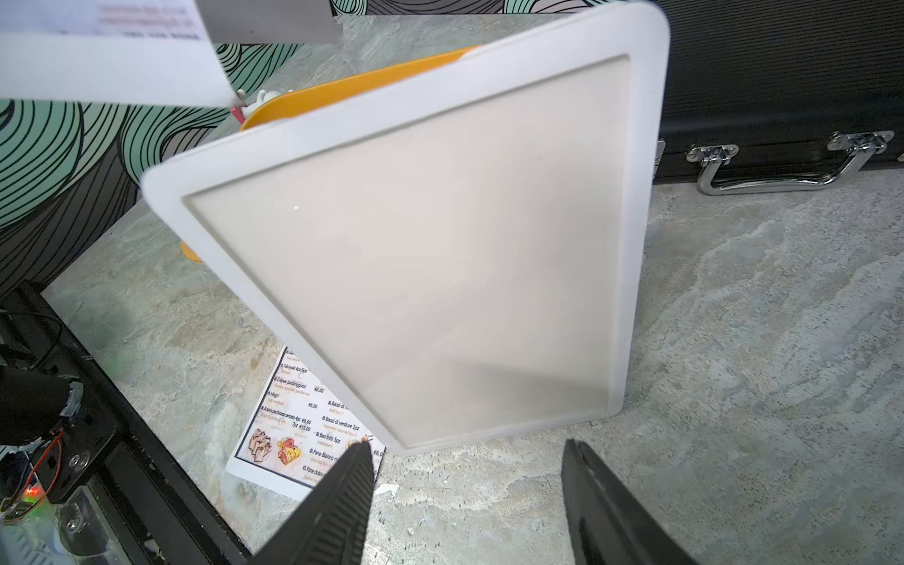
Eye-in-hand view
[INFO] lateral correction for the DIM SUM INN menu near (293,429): left
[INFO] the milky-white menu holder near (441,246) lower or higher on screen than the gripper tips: higher
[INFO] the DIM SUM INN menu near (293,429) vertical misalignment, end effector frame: down: 140 millimeters
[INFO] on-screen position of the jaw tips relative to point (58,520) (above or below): above
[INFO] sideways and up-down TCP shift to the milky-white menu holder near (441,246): left: 8 millimeters / up: 44 millimeters
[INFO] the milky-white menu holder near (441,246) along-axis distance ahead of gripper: 52 millimeters
